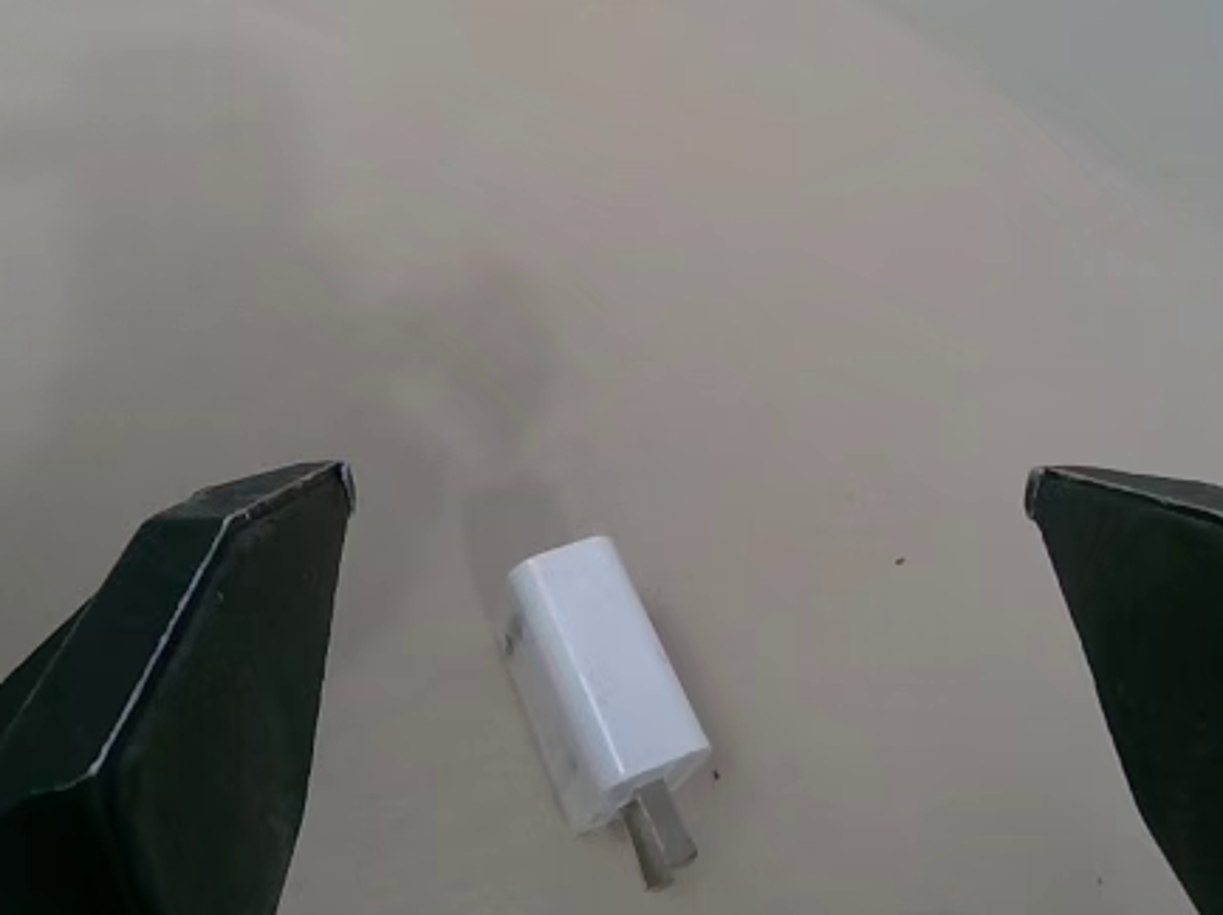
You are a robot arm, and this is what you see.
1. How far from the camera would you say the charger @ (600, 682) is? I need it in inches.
8.3
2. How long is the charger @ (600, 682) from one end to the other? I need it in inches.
2.6
